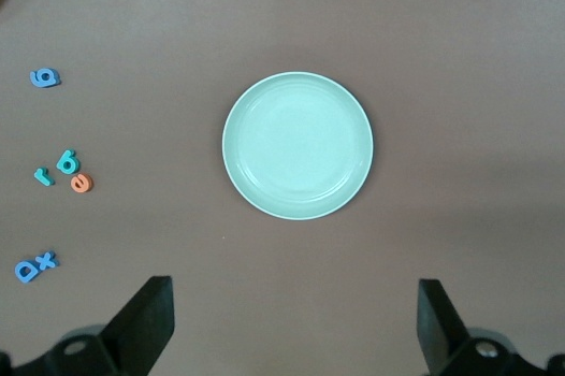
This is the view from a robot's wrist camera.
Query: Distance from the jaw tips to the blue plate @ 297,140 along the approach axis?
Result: ~0.407 m
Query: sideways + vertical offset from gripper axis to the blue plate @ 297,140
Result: left 0.026 m, up 0.008 m
